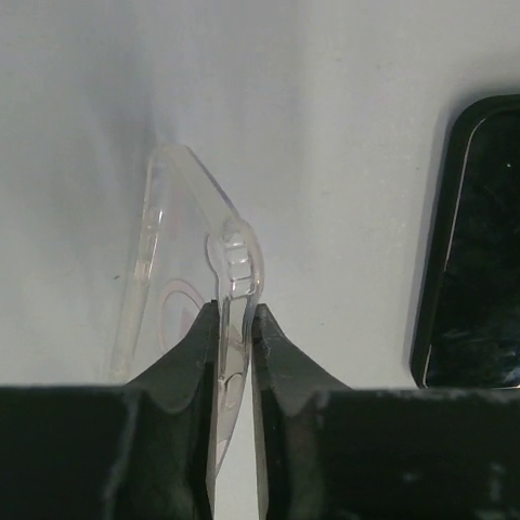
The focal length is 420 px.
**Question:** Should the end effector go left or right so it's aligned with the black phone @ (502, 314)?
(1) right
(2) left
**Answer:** 1

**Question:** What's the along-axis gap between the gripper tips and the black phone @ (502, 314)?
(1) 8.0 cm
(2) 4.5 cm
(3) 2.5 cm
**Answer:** 3

